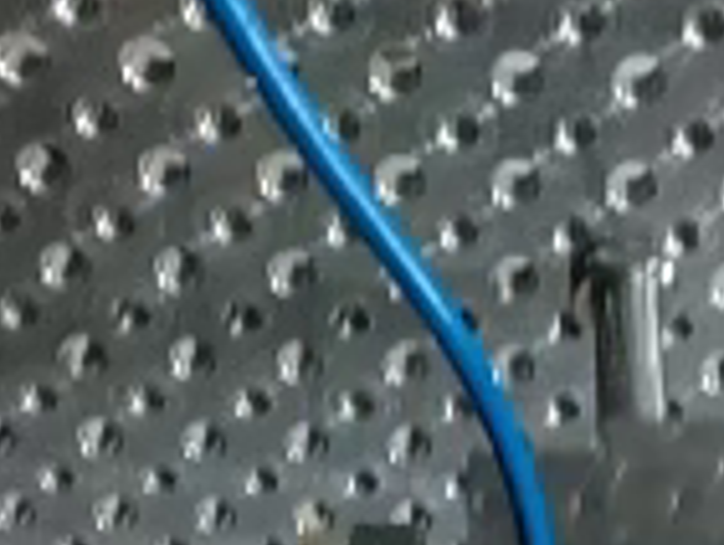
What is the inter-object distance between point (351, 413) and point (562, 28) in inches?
3.62

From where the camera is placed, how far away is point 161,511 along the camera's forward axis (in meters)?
0.323

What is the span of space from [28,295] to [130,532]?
0.199ft

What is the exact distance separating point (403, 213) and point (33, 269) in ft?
0.225

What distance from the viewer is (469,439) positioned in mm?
305

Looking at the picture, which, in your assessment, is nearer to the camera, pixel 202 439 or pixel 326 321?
pixel 326 321

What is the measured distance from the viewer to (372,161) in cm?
27.1

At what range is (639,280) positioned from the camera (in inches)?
10.66

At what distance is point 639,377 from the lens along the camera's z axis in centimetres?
25.7

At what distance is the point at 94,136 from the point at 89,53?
1.5 cm

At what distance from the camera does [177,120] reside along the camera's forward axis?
27.0 cm

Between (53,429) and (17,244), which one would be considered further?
(53,429)

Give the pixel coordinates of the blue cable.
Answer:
(326, 161)

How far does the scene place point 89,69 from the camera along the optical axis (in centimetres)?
26.7

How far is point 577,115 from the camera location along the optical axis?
0.262 meters

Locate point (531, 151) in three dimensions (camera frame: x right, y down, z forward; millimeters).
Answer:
(29, -21, 267)

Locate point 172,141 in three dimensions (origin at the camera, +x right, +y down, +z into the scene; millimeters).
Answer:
(-32, -22, 272)
